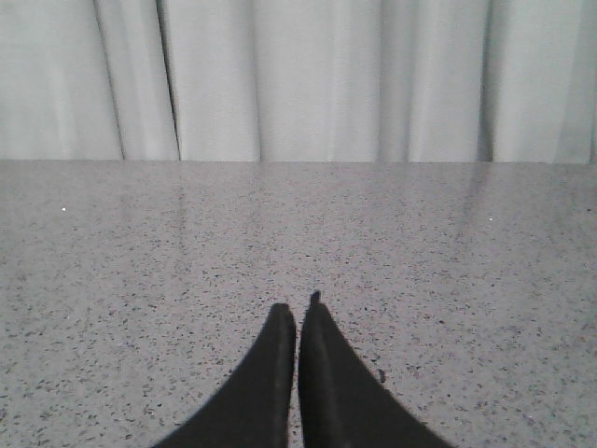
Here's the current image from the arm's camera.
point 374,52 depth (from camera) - 56.8 cm.
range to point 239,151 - 61.3 cm.
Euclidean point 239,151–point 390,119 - 20.8 cm.
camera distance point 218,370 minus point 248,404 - 17.2 cm.
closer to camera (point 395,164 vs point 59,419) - Point 59,419.
